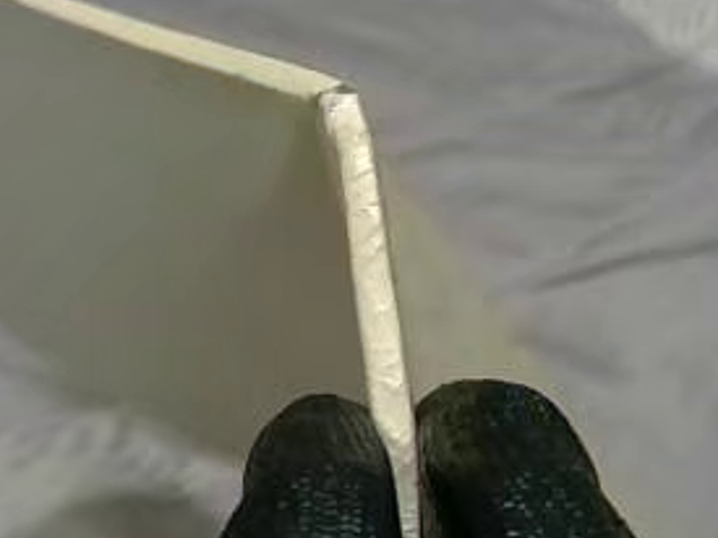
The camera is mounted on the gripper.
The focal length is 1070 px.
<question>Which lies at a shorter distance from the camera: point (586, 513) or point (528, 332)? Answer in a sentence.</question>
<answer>Weighing point (586, 513) against point (528, 332) for camera distance, the nearer is point (586, 513).</answer>
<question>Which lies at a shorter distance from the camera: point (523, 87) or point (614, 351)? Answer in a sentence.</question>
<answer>Weighing point (523, 87) against point (614, 351) for camera distance, the nearer is point (614, 351).</answer>
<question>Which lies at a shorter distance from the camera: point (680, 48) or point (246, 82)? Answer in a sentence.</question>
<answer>Weighing point (680, 48) against point (246, 82) for camera distance, the nearer is point (246, 82).</answer>
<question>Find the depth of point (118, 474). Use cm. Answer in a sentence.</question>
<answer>The distance from the camera to point (118, 474) is 43.2 cm.</answer>
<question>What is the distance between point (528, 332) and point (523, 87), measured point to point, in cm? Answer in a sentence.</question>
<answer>Going straight from point (528, 332) to point (523, 87) covers 30.2 cm.</answer>
